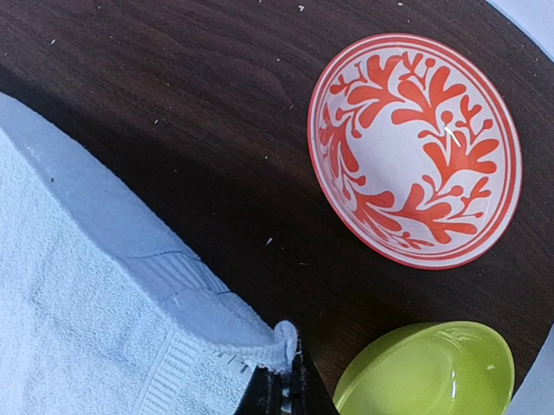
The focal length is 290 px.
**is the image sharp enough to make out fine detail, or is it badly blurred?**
fairly sharp, fine detail visible

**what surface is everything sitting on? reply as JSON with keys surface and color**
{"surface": "wood-grain tabletop", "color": "dark brown"}

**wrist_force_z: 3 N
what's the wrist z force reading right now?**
3 N

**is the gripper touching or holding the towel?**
yes, by its corner

**What depth does the camera see the surface at (324,90) at (cm)? Leave out the unit.**
12.0

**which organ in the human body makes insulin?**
the pancreas

**How far into the scene is the round red-patterned white bowl @ (414,147), counting from the camera (cm)? Leave out the unit.**
16.0

